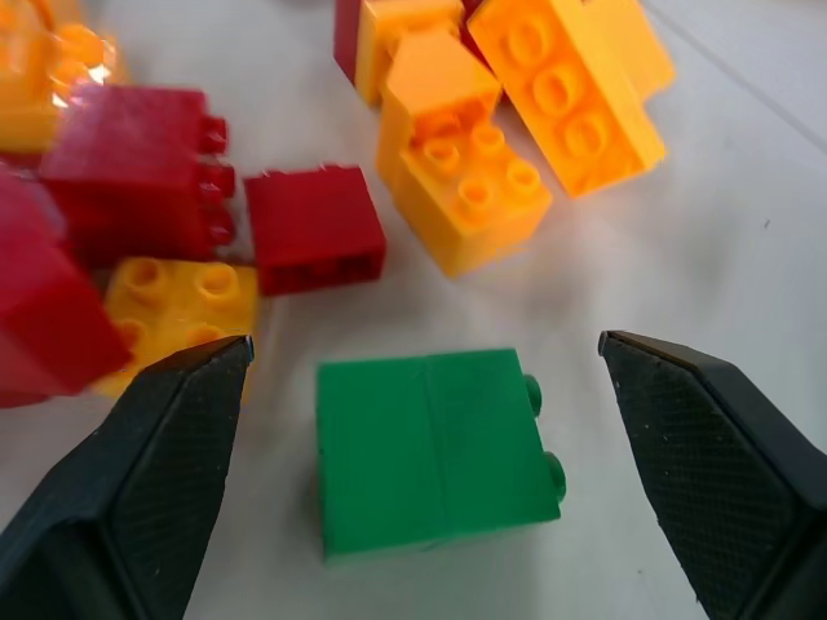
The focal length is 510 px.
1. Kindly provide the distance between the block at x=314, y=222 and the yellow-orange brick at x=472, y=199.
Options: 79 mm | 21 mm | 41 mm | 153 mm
41 mm
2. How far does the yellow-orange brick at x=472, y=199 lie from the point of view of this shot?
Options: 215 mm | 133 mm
133 mm
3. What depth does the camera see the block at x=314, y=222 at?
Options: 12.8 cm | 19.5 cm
12.8 cm
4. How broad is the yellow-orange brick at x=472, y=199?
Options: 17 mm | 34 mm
34 mm
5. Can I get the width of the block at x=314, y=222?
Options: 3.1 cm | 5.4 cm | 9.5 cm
3.1 cm
